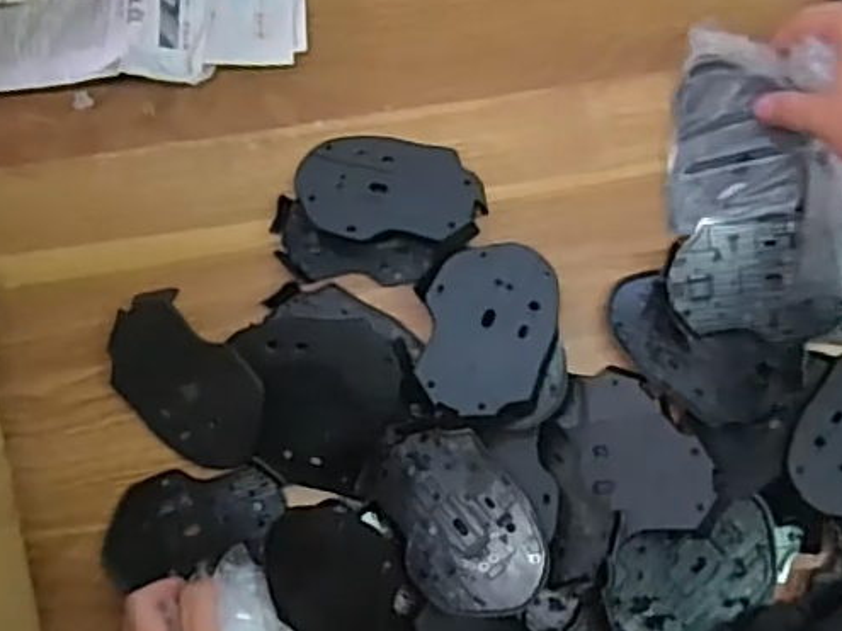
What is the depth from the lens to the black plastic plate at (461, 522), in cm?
53.4
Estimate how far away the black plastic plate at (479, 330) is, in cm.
55.5
